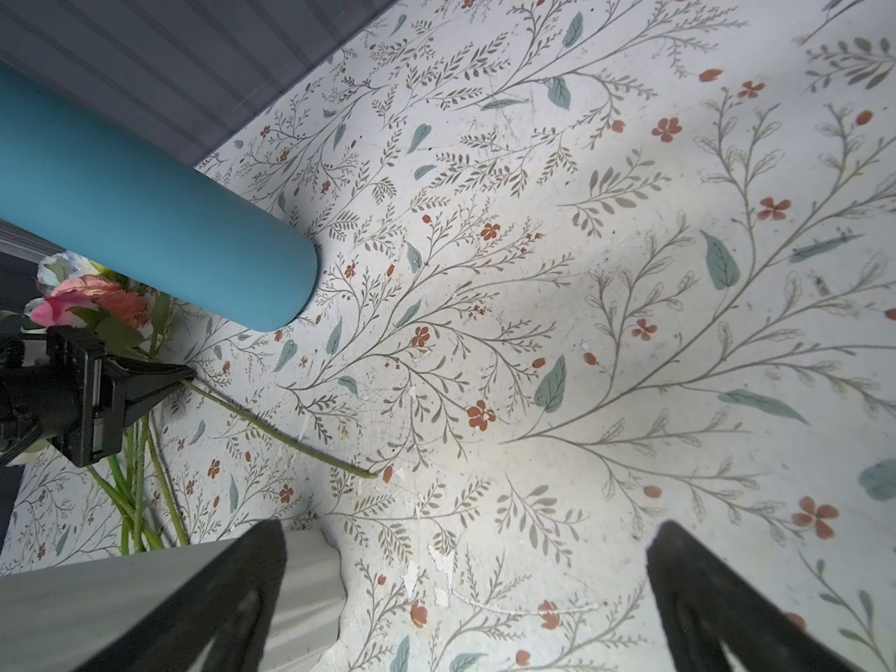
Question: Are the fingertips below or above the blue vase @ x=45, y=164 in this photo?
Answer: Below

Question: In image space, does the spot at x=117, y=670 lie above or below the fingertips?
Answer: Below

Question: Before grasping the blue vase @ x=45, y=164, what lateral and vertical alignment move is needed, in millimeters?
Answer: Left by 229 mm and up by 70 mm

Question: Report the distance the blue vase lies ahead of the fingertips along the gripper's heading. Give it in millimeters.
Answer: 163 mm

